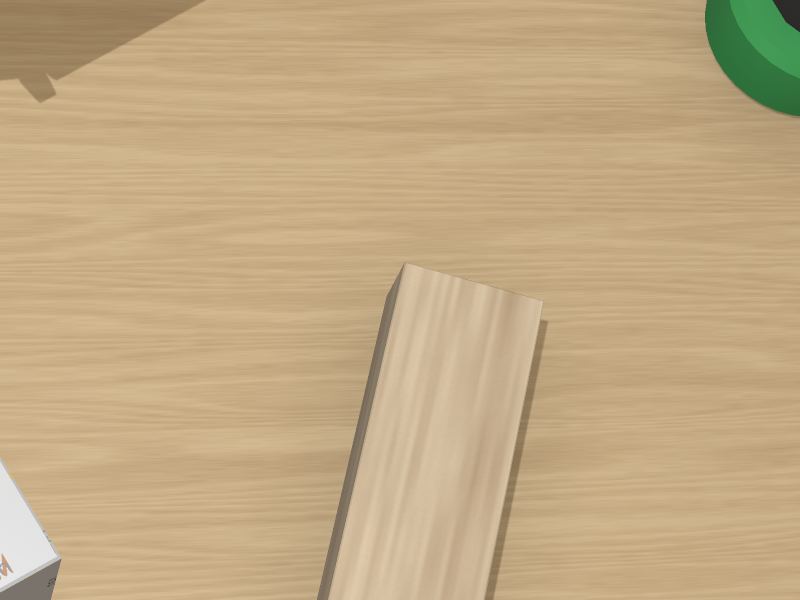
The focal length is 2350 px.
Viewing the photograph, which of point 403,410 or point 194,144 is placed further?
point 194,144

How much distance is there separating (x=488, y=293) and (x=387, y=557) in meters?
0.10

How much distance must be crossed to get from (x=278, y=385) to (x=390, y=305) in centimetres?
4.9

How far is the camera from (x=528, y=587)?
82.0 cm

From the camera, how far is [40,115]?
85.0cm

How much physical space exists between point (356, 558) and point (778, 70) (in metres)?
0.26

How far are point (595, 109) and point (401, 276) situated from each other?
126 mm

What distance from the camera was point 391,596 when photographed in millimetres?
774

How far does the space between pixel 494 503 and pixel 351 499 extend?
49mm

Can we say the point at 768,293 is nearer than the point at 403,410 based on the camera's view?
No

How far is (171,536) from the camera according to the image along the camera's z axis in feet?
2.63

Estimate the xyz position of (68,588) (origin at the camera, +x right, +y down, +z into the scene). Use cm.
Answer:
(-11.1, 9.7, 78.7)

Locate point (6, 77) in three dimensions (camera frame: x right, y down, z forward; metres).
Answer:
(-0.143, -0.081, 0.852)

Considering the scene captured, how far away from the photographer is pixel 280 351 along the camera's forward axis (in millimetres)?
834

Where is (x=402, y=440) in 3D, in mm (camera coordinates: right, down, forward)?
(1, 48, 795)

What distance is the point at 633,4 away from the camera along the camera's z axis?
91.9 centimetres

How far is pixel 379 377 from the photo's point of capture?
0.80 m

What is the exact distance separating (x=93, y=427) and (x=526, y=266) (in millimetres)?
172

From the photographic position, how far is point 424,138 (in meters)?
0.88

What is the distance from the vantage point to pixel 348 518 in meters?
0.78

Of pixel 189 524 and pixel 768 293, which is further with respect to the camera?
pixel 768 293
